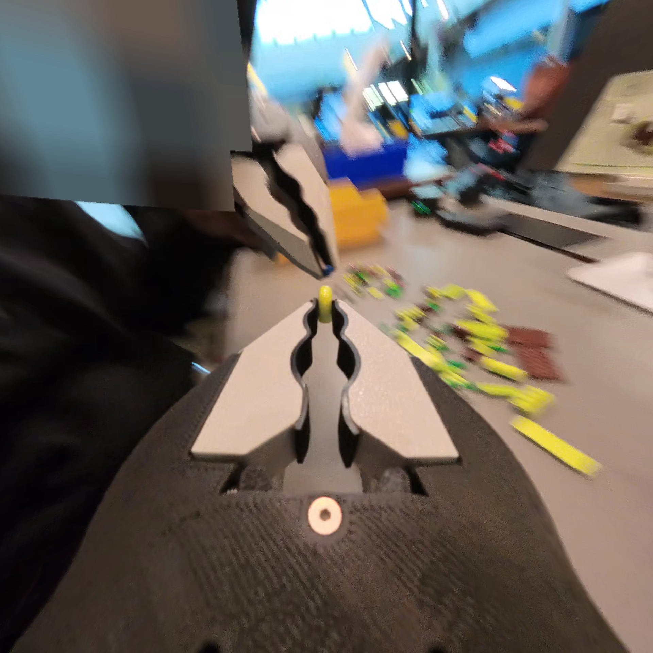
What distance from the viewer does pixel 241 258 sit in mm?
687

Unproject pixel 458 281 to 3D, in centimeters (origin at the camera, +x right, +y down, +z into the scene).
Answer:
(21.7, -7.4, 45.2)

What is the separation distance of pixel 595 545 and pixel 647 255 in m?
0.490

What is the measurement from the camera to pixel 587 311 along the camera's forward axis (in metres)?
0.352

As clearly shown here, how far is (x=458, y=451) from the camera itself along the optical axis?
0.065m

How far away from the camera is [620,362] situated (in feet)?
0.925

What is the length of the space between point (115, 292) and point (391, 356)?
1.210 ft

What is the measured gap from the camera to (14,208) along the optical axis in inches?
9.06

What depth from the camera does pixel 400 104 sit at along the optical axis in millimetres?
4255

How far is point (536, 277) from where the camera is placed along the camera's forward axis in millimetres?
432

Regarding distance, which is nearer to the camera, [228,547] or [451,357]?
[228,547]

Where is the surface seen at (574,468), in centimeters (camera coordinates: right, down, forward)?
(18.8, 10.7, 20.7)

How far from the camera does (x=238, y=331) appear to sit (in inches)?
16.47

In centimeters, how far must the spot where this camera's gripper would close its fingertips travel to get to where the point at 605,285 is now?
45.6

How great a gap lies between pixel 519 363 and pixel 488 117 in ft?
9.255

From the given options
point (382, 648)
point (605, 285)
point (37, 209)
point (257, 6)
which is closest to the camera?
point (382, 648)

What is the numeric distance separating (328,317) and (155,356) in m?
0.266

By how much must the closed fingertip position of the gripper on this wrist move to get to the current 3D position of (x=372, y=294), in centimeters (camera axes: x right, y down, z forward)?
(7.6, -3.9, 29.8)

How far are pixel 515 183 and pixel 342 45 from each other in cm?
449.5

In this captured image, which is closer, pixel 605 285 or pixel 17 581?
pixel 17 581

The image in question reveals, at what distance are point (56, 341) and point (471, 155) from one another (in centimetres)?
400.4

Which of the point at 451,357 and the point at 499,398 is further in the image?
the point at 451,357

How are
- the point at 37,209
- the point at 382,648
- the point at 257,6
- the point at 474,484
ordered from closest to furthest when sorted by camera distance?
the point at 382,648
the point at 474,484
the point at 257,6
the point at 37,209

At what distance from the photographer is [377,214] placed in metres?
0.637

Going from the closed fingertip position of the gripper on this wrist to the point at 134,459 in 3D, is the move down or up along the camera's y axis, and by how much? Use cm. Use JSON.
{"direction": "down", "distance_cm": 4.5}

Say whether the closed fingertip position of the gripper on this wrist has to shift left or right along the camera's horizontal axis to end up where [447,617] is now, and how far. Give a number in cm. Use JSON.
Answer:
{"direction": "right", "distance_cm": 1.7}

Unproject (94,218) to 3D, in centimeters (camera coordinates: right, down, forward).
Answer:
(-26.3, -12.2, 31.1)
